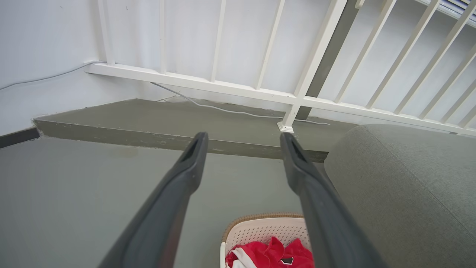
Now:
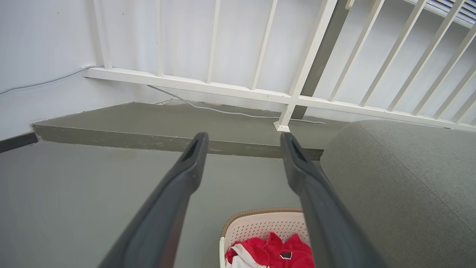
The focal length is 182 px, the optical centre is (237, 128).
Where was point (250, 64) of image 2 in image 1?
[255, 63]
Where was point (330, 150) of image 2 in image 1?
[335, 154]
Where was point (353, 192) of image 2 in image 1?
[357, 198]
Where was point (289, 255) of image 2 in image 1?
[290, 260]
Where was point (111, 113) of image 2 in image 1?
[114, 109]
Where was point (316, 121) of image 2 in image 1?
[320, 122]
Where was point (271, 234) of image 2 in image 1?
[272, 238]
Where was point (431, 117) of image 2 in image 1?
[438, 121]
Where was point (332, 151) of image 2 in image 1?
[337, 154]
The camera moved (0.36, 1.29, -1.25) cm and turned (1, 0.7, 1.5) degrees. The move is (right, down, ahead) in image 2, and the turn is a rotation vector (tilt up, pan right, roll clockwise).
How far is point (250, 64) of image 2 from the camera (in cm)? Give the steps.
In image 1: (255, 63)
Lens distortion: small
With the camera's turn undone = (255, 63) rotated by (-1, -0.7, -1.5) degrees = (251, 66)
Parallax in y = 66 - 64 = 2 px, too small to triangulate
Estimated depth ≈ 96.9 cm
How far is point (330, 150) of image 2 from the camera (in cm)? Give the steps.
In image 1: (335, 154)
Lens distortion: small
With the camera's turn undone = (335, 154) rotated by (-1, -0.7, -1.5) degrees = (333, 155)
Parallax in y = 155 - 150 = 5 px, too small to triangulate
Estimated depth ≈ 64.9 cm
